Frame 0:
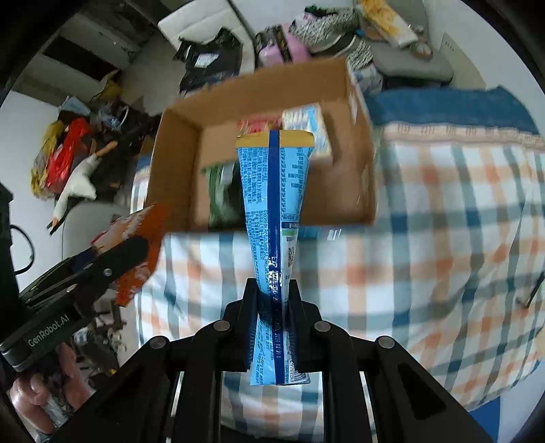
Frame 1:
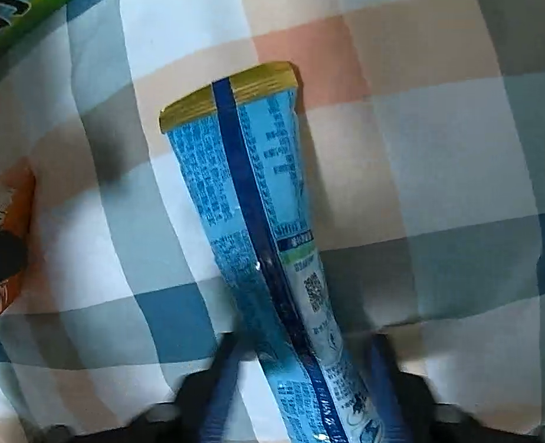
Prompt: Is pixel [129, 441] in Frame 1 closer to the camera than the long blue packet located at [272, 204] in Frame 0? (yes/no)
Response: yes

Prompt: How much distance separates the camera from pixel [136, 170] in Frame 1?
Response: approximately 0.109 m

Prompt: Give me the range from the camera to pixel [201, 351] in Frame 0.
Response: approximately 0.059 m

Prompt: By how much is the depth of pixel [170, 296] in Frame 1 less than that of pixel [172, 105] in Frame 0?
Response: 0.215 m

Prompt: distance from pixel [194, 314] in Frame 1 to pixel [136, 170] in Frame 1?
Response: approximately 0.050 m

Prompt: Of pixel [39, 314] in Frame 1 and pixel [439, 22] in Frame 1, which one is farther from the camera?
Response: pixel [39, 314] in Frame 1

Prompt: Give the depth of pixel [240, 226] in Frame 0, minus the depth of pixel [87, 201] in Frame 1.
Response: 0.238 m

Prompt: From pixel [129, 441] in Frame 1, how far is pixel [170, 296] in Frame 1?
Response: approximately 0.054 m

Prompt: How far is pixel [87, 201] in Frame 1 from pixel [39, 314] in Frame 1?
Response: approximately 0.062 m

